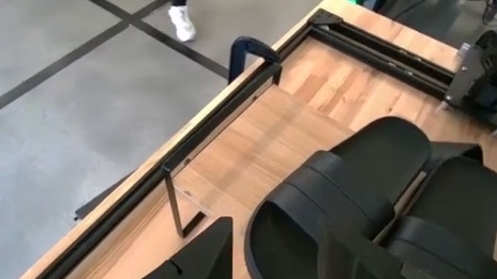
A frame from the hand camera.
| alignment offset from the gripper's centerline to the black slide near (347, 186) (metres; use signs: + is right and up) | 0.078, -0.060 |
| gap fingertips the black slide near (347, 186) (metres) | 0.217 |
